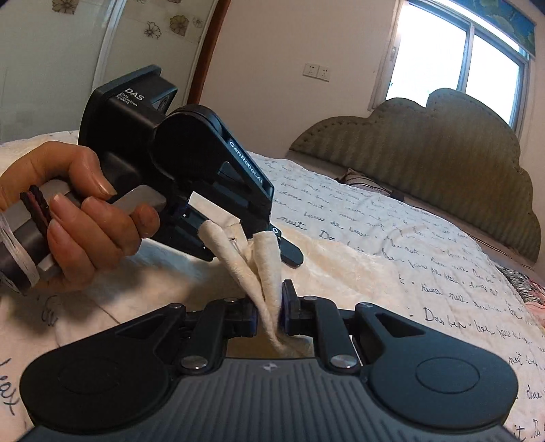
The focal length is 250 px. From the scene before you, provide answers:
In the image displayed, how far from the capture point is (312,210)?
1.499 ft

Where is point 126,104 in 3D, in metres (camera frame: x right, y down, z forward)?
(-0.091, -0.079, 0.130)

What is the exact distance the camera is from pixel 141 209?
131mm

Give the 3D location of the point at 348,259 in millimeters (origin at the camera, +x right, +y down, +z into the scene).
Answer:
(97, 38, 307)

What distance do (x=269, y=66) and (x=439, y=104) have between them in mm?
1152

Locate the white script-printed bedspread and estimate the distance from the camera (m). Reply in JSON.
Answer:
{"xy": [392, 245], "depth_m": 0.406}

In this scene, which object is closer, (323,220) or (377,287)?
(377,287)

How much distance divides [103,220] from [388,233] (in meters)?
0.47

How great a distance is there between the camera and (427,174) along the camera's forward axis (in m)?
1.37

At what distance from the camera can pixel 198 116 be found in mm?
135

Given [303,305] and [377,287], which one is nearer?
[303,305]

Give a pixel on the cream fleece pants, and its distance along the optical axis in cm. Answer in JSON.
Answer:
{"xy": [269, 272], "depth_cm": 11.1}

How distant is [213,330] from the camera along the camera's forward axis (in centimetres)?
7.6

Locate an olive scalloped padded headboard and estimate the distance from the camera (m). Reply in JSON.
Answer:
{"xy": [443, 163], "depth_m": 1.313}

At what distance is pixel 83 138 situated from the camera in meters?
0.13

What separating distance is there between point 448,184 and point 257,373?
1.76 meters

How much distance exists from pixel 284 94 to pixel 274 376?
1.75 m

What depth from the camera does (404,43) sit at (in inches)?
47.98

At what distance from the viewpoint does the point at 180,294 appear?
18.2cm
